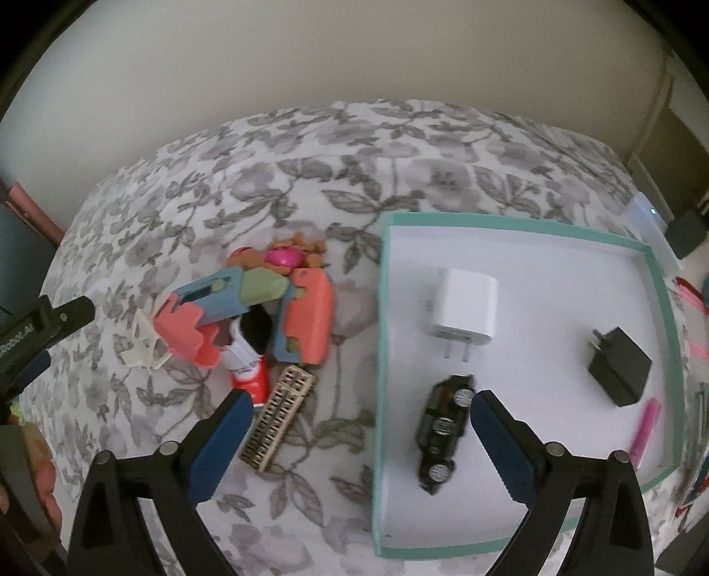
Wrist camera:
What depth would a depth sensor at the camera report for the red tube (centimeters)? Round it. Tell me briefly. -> Its depth is about 17 centimetres.
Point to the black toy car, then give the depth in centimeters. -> (443, 430), 13 centimetres
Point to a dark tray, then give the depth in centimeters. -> I can't find the dark tray in this picture.
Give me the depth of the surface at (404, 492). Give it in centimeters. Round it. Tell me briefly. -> The camera is 15 centimetres from the surface at (404, 492).
